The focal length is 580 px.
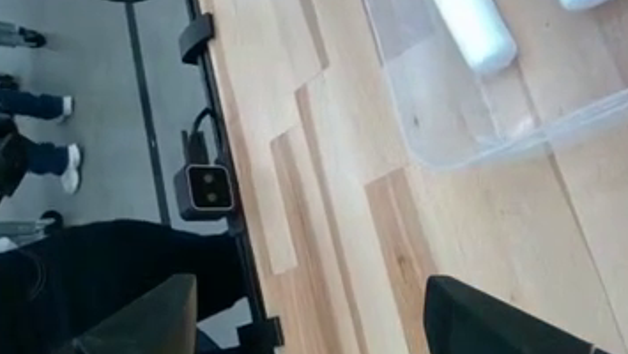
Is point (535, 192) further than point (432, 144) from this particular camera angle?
No

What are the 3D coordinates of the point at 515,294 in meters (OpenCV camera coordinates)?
(0.116, 0.068, 0.345)

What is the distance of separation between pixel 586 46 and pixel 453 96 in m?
0.081

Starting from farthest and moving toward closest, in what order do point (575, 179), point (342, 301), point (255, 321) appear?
1. point (255, 321)
2. point (342, 301)
3. point (575, 179)

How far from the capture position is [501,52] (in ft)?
1.094

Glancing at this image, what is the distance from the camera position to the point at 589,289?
31.5cm

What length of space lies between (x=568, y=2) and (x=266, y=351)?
35.0 cm

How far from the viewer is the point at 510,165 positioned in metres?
0.350

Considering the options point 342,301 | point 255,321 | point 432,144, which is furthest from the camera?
point 255,321

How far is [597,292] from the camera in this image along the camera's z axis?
1.027 feet

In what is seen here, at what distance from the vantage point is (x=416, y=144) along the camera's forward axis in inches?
15.70

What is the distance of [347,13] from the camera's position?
448 millimetres

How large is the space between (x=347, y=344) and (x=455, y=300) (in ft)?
1.185

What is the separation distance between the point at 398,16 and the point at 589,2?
13.5cm

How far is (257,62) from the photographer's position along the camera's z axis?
527 millimetres

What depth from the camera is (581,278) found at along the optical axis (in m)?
0.319

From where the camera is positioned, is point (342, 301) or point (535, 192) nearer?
point (535, 192)

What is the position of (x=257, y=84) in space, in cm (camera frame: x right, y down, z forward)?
(-5.2, -8.4, 52.6)

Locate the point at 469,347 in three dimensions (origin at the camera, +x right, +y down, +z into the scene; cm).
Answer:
(2.3, 2.6, 8.9)

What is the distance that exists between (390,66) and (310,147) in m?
0.096

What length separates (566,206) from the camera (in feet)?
1.069

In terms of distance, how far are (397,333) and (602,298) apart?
13.9cm

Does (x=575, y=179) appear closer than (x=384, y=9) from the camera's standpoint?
Yes
